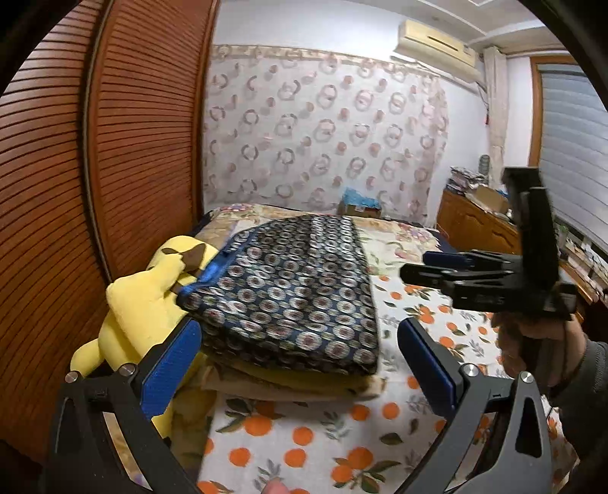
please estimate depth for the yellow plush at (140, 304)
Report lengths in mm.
Approx. 315 mm.
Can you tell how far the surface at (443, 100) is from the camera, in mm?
Approx. 1483 mm.
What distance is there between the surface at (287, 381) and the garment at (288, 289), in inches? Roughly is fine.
Approx. 3 in.
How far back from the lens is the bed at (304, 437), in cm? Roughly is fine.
Approx. 16 cm.
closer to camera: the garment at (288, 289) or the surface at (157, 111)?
The garment at (288, 289).
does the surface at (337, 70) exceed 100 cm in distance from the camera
Yes.
